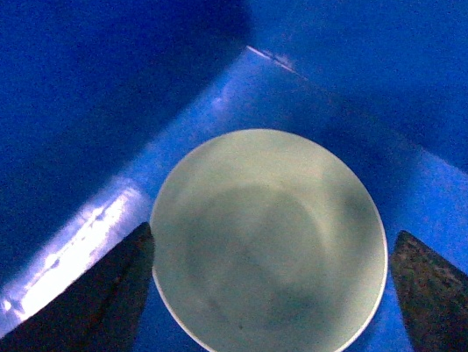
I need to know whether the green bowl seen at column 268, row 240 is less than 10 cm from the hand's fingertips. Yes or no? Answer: no
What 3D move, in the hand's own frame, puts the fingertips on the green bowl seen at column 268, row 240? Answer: right: 0.9 cm, down: 9.0 cm, forward: 8.9 cm
